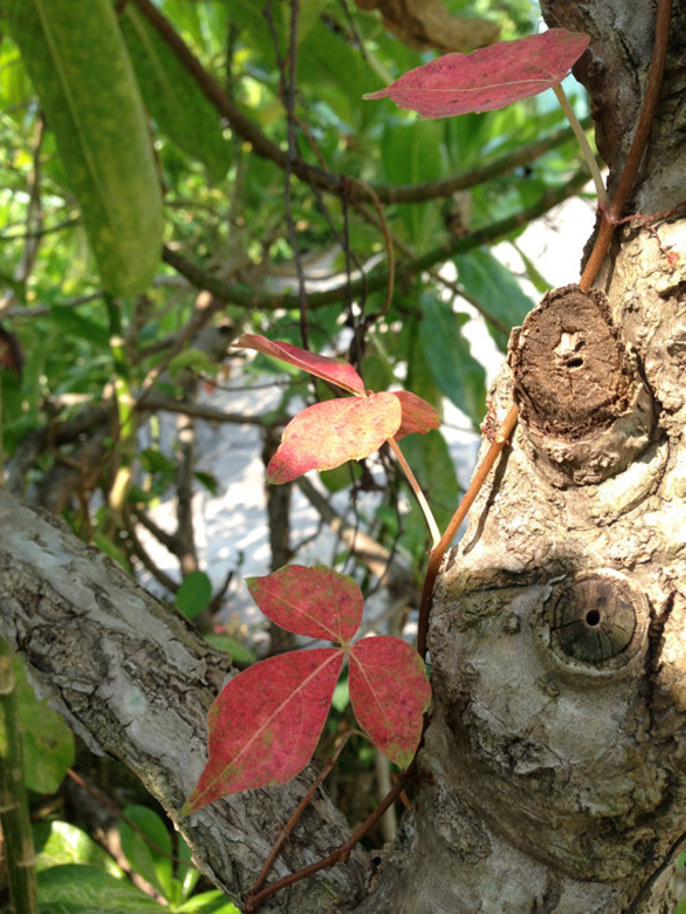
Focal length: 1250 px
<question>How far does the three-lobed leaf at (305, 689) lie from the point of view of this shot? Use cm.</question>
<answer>Around 41 cm.</answer>
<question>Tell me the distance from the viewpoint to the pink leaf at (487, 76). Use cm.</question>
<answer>41 cm.</answer>
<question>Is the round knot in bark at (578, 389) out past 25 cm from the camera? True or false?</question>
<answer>true</answer>
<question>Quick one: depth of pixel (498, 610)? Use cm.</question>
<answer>Somewhere near 42 cm.</answer>
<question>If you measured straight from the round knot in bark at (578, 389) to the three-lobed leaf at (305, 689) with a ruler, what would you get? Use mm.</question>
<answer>132 mm</answer>
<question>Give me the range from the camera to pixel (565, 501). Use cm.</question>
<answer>Maybe 42 cm.</answer>
